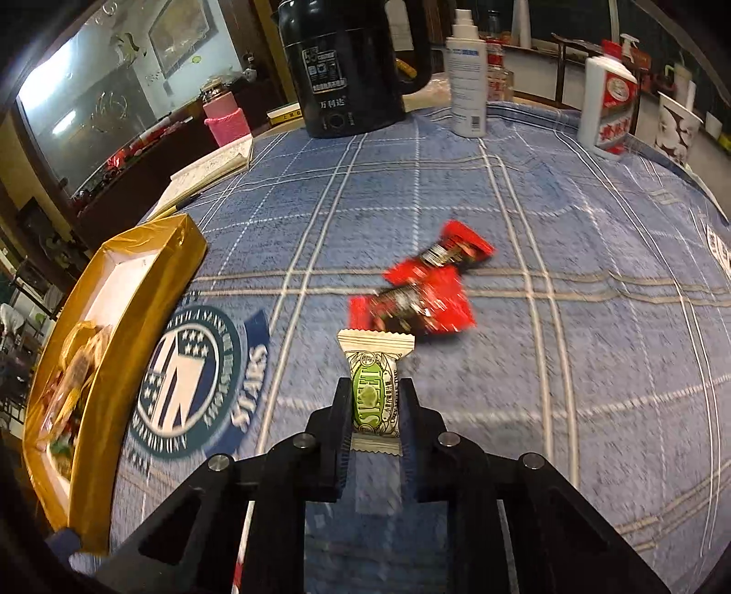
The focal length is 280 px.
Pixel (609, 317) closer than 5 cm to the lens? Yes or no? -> no
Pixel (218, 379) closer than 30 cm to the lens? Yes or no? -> yes
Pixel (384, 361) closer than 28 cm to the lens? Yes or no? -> yes
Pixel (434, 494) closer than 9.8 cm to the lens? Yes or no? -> yes
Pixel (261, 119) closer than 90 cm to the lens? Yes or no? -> no
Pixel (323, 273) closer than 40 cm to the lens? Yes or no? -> yes
